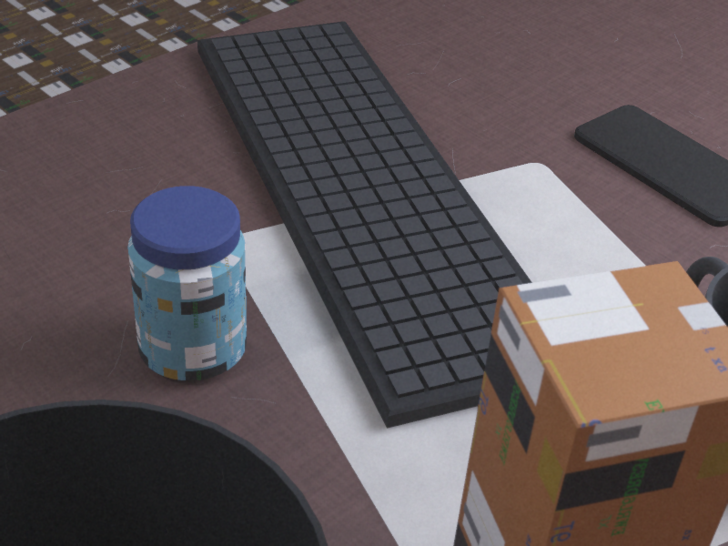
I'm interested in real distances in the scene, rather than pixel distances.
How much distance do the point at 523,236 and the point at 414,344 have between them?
0.503ft

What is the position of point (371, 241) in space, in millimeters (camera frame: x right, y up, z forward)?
(5, 21, 740)

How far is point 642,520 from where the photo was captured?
1.349ft

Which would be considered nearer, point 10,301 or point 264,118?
point 10,301

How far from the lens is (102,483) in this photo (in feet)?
1.705

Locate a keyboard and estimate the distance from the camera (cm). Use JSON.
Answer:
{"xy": [369, 213], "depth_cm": 76.1}

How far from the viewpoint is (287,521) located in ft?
1.554

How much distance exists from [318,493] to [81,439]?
149mm

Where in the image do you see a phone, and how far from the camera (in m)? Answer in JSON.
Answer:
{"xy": [662, 160], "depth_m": 0.845}

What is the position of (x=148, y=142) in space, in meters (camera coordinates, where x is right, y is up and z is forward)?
(-0.160, 0.097, 0.840)

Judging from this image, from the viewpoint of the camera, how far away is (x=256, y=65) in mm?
900

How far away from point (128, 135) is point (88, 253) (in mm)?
139

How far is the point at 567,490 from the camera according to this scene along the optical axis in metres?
0.385

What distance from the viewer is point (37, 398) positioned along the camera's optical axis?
0.642m

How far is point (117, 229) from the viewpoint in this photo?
0.761 m

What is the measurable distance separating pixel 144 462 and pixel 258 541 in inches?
2.47

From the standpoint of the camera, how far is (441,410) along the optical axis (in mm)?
644

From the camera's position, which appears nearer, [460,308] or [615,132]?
[460,308]

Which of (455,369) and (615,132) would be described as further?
(615,132)
